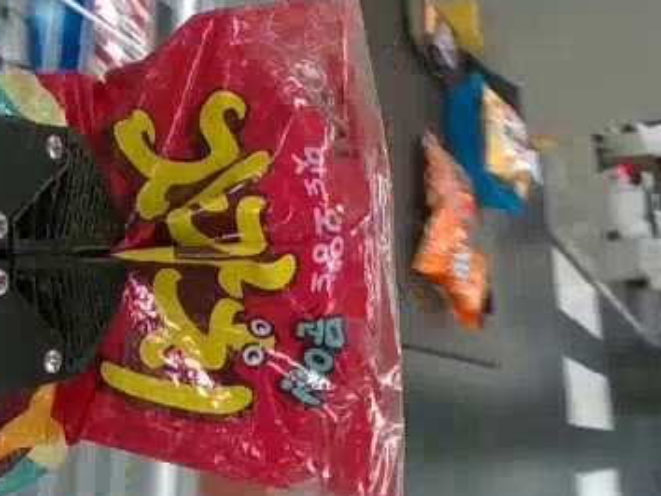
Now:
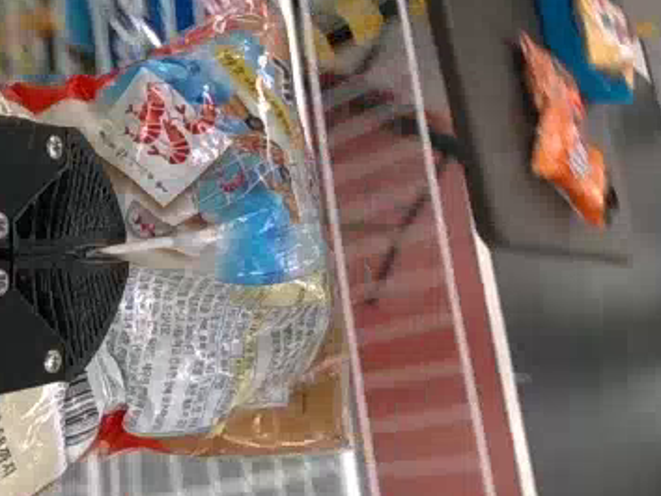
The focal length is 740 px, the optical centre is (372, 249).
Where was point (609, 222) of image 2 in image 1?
[483, 326]
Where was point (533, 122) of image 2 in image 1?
[423, 218]
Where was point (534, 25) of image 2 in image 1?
[441, 125]
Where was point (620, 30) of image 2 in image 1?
[520, 143]
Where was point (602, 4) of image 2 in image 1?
[507, 115]
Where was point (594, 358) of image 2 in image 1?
[448, 447]
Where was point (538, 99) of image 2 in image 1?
[432, 198]
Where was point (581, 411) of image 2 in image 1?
out of view
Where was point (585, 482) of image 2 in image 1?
out of view
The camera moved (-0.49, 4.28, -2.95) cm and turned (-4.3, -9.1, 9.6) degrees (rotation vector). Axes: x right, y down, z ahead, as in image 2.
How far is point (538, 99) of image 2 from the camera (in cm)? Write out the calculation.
Same point in image 1: (432, 198)
Lens distortion: small
With the camera's turn undone = (432, 198) rotated by (4.3, 9.1, -9.6) degrees = (539, 120)
Shift in y = 120 - 99 = 21 px
Pixels from centre = 120 - 249 = -129 px
Depth = (focal length * move down - pixels from centre * move ahead) / shift = (740 * 4.28 - (-129) * (-2.95)) / 21 = (3167.2 - 380.55) / 21 = 2786.65 / 21 = 132.7 cm
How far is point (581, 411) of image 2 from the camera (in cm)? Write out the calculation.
Same point in image 1: out of view, so can't triangulate
Estimated depth ≈ 318.6 cm
